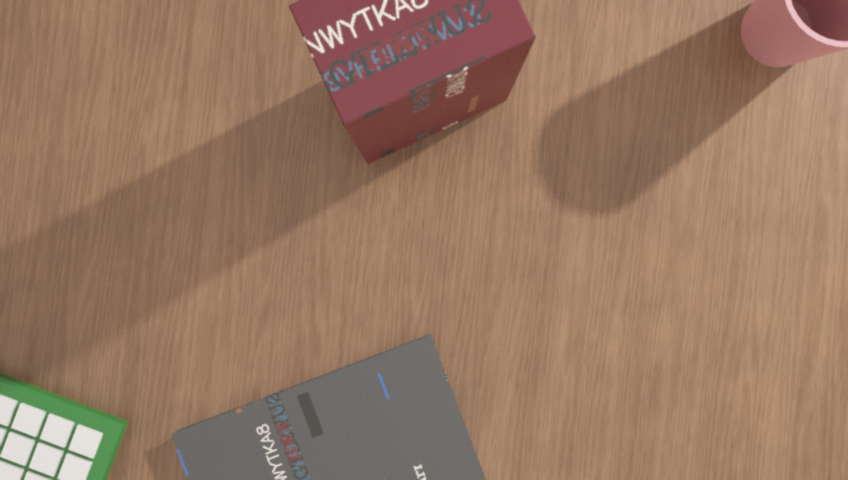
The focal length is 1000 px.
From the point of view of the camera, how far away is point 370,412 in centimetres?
61.8

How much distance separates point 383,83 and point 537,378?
25.3 centimetres

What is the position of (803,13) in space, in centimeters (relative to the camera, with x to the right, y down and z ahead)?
(24.1, -14.4, 63.3)

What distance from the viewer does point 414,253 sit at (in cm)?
63.5

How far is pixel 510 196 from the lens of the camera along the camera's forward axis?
635 millimetres

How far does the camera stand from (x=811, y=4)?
2.046 ft

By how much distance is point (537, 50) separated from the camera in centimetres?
63.7

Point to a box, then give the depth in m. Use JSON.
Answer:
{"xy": [413, 63], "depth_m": 0.458}

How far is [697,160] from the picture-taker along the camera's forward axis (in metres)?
0.635

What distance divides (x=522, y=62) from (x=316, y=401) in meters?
0.248

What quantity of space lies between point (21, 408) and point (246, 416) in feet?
0.456

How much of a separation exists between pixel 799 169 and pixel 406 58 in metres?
0.306

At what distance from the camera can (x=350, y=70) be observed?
0.458m

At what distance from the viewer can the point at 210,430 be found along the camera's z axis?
619 mm

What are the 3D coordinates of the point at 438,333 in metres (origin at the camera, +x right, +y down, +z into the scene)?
(0.009, 0.059, 0.633)
